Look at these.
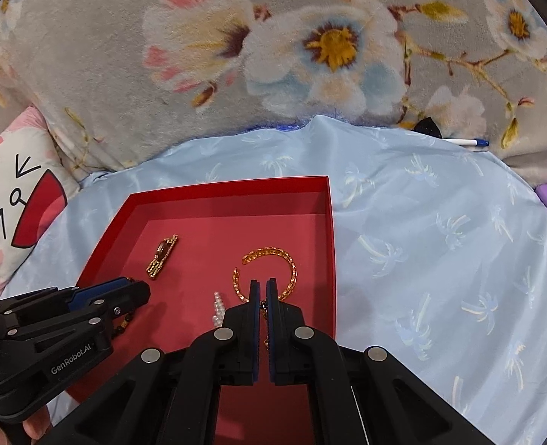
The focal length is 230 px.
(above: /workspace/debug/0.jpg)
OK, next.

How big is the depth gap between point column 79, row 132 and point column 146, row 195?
8.4 cm
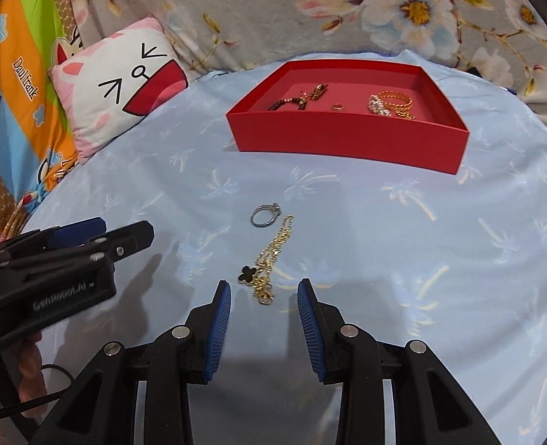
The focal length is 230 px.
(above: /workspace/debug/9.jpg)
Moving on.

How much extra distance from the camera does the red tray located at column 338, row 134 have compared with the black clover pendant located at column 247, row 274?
4.8 cm
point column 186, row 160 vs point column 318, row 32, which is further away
Point column 318, row 32
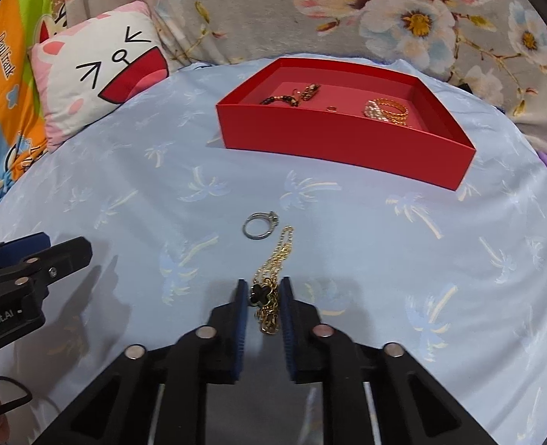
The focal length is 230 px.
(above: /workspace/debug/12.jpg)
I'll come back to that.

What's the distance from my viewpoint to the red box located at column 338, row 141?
18.6 cm
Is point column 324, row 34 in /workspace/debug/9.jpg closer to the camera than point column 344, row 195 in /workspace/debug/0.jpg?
No
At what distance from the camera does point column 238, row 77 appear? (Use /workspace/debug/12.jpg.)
37.8 cm
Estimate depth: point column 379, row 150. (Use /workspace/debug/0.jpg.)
27.0 cm
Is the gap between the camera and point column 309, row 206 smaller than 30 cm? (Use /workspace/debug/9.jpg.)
Yes
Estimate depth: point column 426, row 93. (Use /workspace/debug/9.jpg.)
26.3 cm
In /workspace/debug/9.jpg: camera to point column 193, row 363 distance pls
6.4 cm
